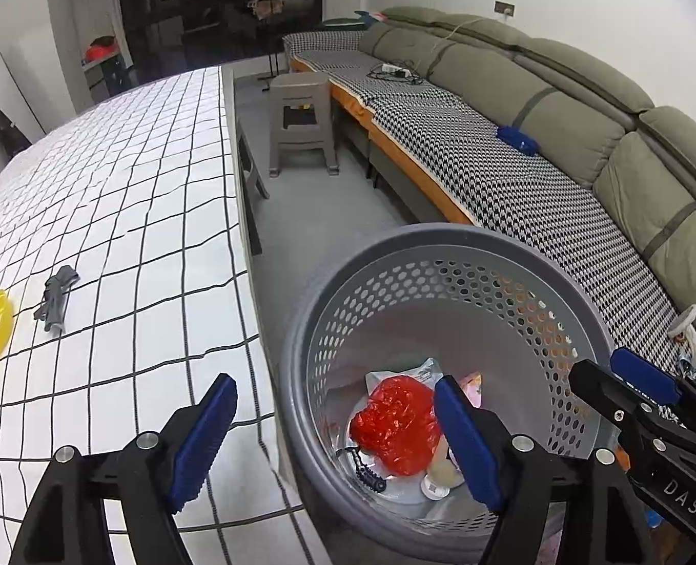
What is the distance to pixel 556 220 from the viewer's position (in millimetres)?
721

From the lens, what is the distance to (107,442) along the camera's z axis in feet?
0.397

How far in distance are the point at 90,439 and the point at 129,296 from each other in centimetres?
10.5

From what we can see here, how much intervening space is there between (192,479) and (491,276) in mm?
297

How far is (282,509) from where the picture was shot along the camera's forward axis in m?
0.107

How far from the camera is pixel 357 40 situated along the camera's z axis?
7.081ft

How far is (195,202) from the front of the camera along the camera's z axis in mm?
249

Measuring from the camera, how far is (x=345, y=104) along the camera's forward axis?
4.405ft

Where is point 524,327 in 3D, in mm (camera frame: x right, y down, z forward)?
(184, 44, 289)

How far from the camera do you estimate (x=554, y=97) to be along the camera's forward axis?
3.055 ft

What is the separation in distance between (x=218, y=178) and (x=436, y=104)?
4.217ft

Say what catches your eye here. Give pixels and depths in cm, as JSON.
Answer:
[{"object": "table", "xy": [131, 210], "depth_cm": 25.0}]

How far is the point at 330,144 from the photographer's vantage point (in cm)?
152.1

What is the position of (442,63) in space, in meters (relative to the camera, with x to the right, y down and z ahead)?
(0.546, -1.248, 1.415)

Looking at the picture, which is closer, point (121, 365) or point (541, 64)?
point (121, 365)

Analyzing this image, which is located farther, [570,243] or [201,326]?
[570,243]

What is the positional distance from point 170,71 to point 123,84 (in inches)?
25.17
